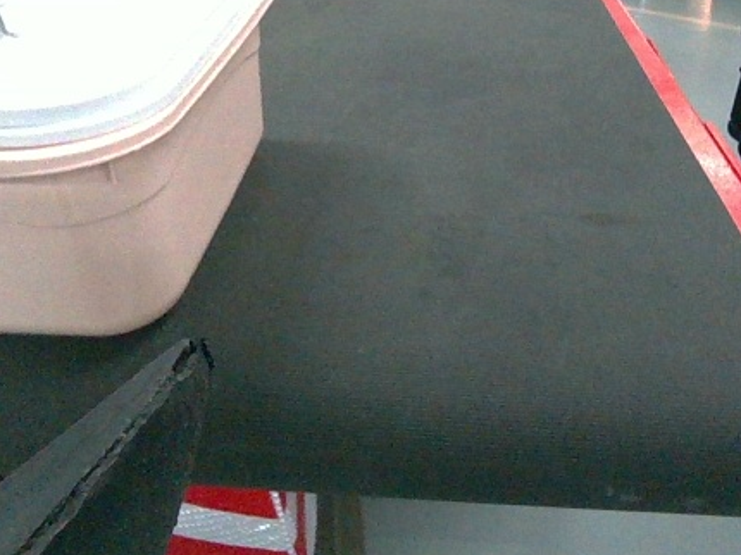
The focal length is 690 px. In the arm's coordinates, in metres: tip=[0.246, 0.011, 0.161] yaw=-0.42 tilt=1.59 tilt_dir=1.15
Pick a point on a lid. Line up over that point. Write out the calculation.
Lid: at (112, 80)
Spot straight below the gripper: below the image
Offset right in the image ≈ -0.165 m
Offset up in the image ≈ 0.253 m
Image right, in the arm's axes = (cos(yaw), sin(yaw)) = (cos(-0.42), sin(-0.42)) = (0.913, -0.408)
Image up, in the arm's axes = (-sin(yaw), cos(yaw)) = (0.408, 0.913)
Move = offset right · image right + offset up · image up = -0.165 · (0.913, -0.408) + 0.253 · (0.408, 0.913) = (-0.047, 0.298) m
Goal = tip + move = (0.246, 0.011) + (-0.047, 0.298) = (0.199, 0.309) m
Distance to move = √((-0.047)² + 0.298²) = 0.302 m
Lined up before the move (within 0.02 m)? 0.302 ≥ 0.02, so no
